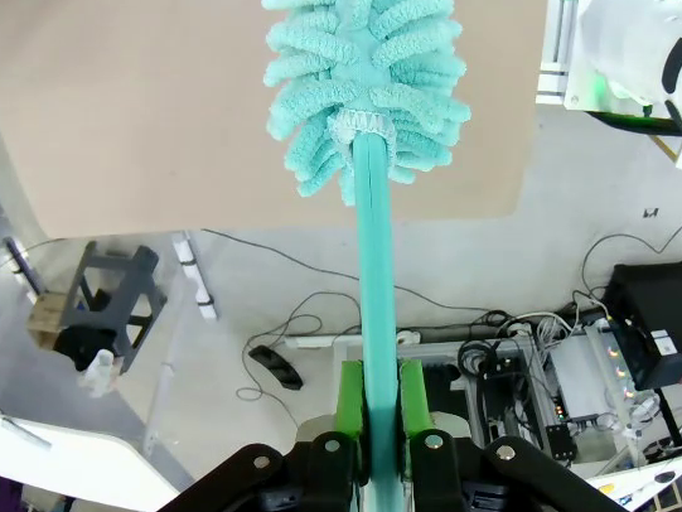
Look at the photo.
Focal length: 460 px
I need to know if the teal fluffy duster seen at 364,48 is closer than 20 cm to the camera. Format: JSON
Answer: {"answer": true}
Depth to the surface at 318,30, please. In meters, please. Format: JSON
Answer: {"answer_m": 0.123}
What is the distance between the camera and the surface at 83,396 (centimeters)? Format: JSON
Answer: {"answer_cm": 255.8}
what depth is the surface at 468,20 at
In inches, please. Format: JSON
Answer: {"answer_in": 14.0}
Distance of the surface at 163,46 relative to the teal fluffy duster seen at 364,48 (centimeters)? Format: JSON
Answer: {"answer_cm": 33.6}
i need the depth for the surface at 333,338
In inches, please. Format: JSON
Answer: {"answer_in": 78.6}
